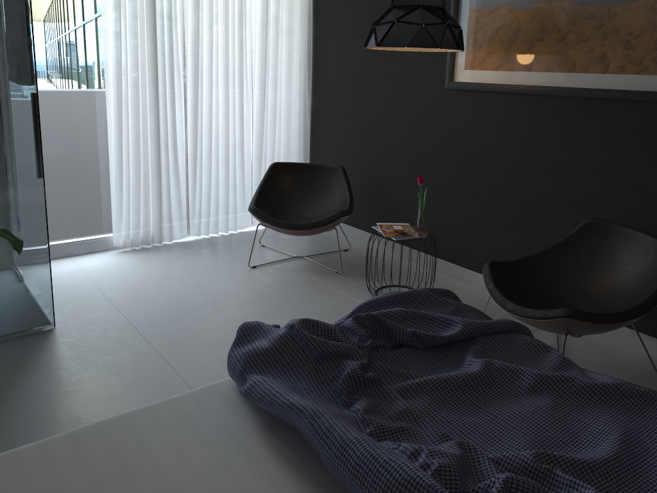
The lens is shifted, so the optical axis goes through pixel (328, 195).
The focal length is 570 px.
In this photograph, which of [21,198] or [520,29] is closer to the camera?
[21,198]

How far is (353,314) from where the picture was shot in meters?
2.05

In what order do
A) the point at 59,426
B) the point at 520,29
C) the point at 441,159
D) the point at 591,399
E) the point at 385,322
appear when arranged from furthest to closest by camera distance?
the point at 441,159 > the point at 520,29 > the point at 59,426 > the point at 385,322 > the point at 591,399

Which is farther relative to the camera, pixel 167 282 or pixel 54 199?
pixel 54 199

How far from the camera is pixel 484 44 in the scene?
12.0ft

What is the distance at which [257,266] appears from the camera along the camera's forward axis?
164 inches

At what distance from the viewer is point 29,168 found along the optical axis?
2.88 meters

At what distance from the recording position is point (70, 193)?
423 centimetres

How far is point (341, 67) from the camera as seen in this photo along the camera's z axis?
4.84m

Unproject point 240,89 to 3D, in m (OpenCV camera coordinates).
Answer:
(-0.74, -0.89, 4.76)

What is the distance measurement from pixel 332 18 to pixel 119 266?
8.77 ft

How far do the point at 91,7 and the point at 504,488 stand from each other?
4.07 metres

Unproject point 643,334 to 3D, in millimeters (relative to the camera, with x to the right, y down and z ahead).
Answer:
(1700, 746, 3061)

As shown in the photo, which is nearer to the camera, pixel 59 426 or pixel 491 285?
pixel 59 426

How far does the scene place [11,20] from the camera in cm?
271

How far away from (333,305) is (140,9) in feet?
8.42

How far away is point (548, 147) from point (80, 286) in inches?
121

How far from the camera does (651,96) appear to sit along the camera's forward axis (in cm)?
287

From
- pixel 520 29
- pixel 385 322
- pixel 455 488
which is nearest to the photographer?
pixel 455 488

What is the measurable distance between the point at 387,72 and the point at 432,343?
2942 mm

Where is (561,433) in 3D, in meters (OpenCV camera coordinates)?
(0.61, 0.62, 1.49)

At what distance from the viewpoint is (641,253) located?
9.34 feet

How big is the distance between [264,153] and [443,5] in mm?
2264
